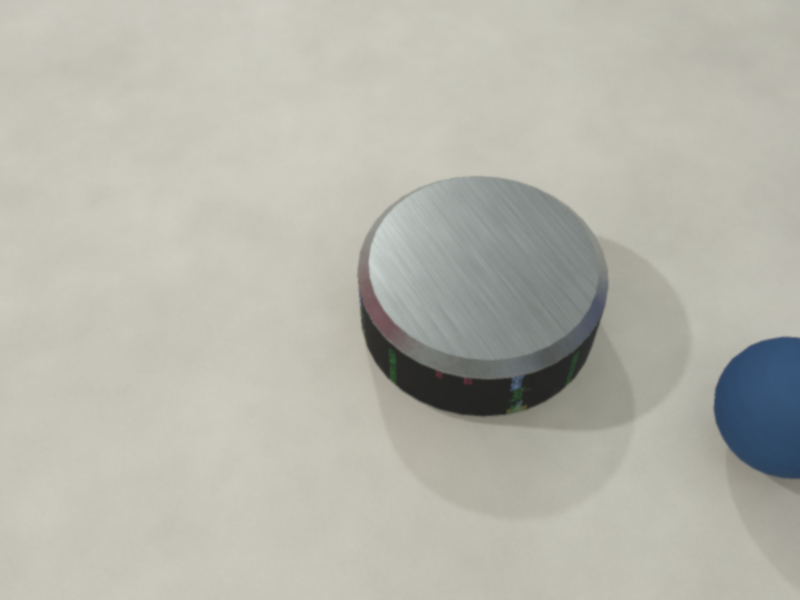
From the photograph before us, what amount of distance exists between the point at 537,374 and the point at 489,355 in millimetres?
17

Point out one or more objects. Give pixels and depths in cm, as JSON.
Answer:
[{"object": "can", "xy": [481, 295], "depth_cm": 29.5}]

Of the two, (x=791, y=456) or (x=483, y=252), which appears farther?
(x=483, y=252)

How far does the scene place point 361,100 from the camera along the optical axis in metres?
0.40

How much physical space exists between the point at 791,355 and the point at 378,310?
0.13 metres

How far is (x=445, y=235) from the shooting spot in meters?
0.31

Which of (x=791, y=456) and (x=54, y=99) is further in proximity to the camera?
(x=54, y=99)

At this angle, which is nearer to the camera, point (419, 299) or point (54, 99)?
point (419, 299)

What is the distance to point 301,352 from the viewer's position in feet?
1.06

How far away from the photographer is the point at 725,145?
1.249 ft

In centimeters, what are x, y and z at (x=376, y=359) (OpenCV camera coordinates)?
(-0.8, 2.1, 31.2)

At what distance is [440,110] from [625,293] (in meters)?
0.12

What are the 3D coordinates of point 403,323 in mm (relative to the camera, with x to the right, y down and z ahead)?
(1, 8, 289)

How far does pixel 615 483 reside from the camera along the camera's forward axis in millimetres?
294

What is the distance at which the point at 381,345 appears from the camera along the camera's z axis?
29.9 cm

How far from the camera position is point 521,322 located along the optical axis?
289 mm

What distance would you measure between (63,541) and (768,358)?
0.23m

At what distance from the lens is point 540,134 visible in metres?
0.39
